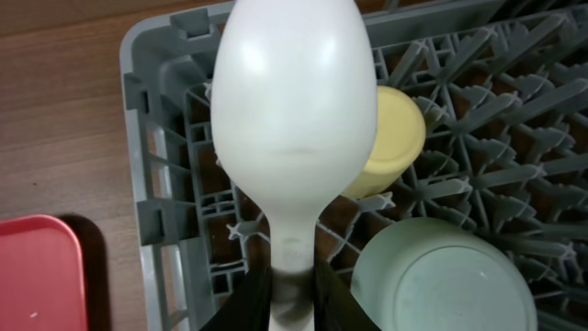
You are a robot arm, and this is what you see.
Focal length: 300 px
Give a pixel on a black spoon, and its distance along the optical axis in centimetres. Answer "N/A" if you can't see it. N/A
Locate the yellow cup with one point. Answer "N/A" if you can't see it. (401,138)
Where in the image do you see the grey dishwasher rack, and how far from the camera (in centimetres)? Answer "N/A" if you can't see it. (163,185), 23 centimetres
Depth of the white plastic spoon at (294,120) from the viewer? I need it in centimetres. Answer "N/A" if you can't see it. 7 centimetres.
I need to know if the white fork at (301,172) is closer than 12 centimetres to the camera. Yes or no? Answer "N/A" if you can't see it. N/A
Which one is more in the foreground, the upturned pale-green bowl at (441,277) or pixel (118,173)? Answer "N/A" if you can't see it. The upturned pale-green bowl at (441,277).
how far away is pixel (543,244) from the camera in this shot
I need it in centimetres. 21 centimetres.
